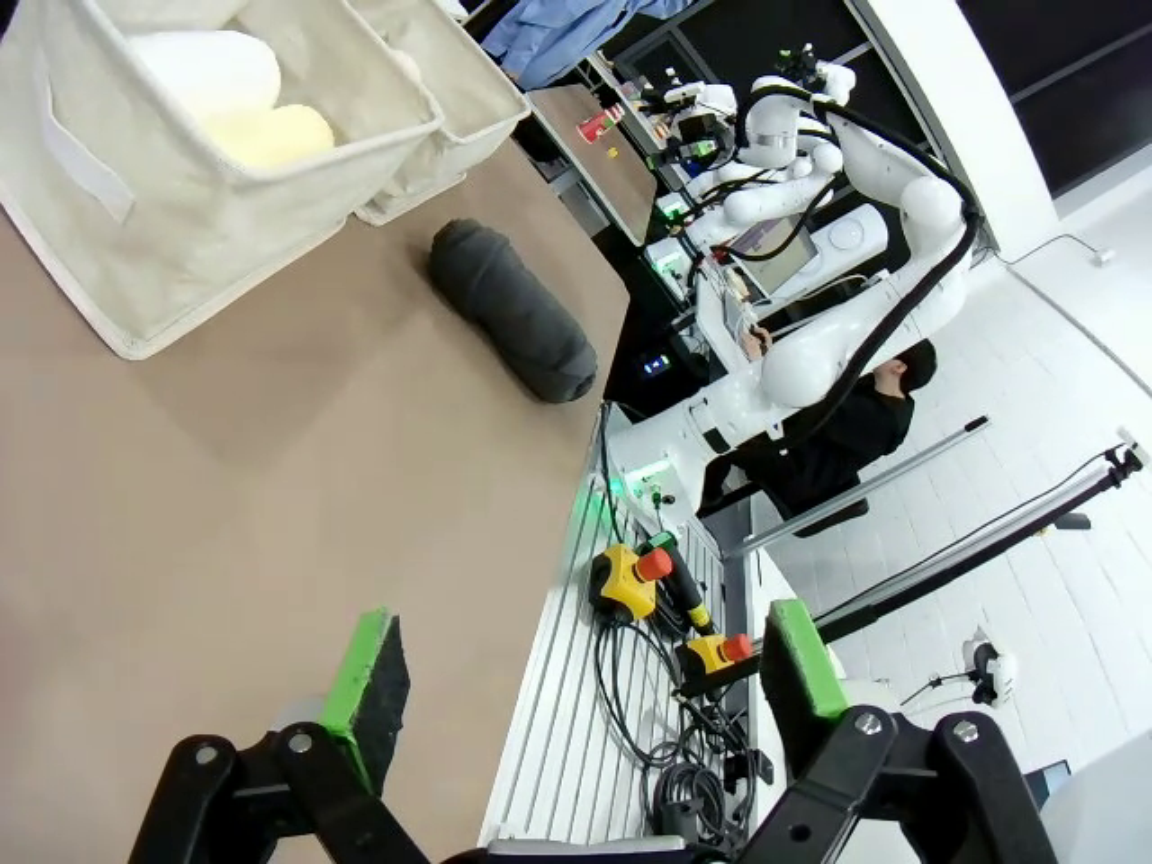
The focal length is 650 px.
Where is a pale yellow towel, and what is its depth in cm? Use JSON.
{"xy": [276, 135], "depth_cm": 37.8}
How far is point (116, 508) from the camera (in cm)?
26.0
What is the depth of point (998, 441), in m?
2.535
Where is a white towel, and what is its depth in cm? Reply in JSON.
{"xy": [204, 69], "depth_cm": 34.5}
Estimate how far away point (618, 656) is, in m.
0.814
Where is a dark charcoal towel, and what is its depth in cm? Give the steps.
Position in the image: (508, 312)
Edge pixels: (439, 229), (588, 391)
Size in pixels = √((588 - 439)² + (391 - 229)²) = 220 px
Physical size ≈ 21.7 cm
Distance from the camera = focal length × physical size / size in pixels = 650 × 21.7 / 220 = 64.1 cm
